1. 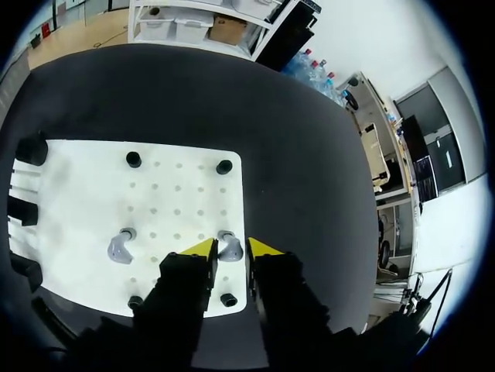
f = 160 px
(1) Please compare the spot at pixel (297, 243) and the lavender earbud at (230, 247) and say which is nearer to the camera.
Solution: lavender earbud at (230, 247)
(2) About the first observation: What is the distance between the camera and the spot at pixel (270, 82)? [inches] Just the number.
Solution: 9.2
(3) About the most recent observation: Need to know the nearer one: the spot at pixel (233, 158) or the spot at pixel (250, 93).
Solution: spot at pixel (233, 158)
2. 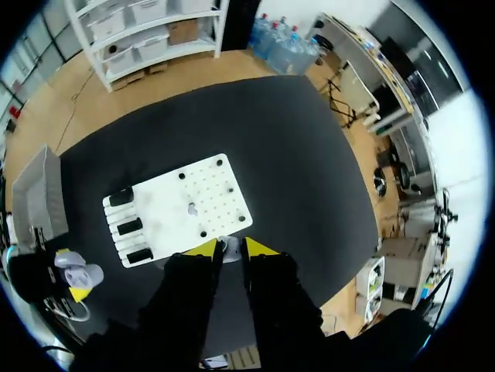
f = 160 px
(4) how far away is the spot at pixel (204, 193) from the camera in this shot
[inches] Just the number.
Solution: 12.4
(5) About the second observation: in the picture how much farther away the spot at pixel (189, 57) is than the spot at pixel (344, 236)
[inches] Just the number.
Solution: 36.9
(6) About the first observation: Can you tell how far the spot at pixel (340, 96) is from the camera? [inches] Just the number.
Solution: 48.0
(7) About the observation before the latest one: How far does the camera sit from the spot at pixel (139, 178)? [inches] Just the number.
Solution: 4.7
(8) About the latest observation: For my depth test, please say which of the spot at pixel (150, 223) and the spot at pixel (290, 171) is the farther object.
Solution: spot at pixel (290, 171)
